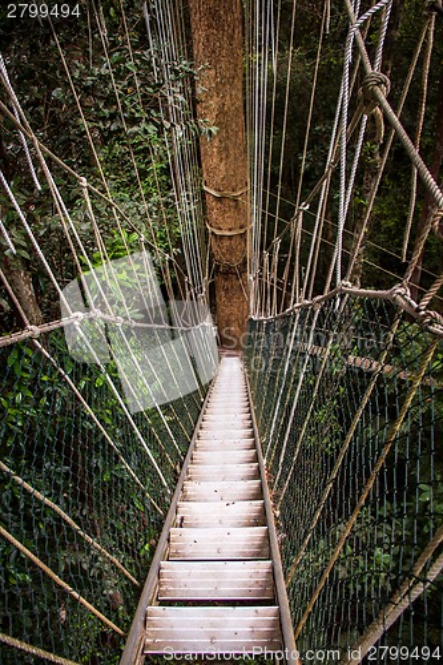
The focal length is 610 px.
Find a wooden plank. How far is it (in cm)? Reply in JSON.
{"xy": [213, 613], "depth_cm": 175.3}
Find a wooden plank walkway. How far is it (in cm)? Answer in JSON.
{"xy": [217, 543], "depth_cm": 205.4}
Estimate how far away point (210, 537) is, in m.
2.07
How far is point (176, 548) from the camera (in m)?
2.05
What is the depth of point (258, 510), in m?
2.19
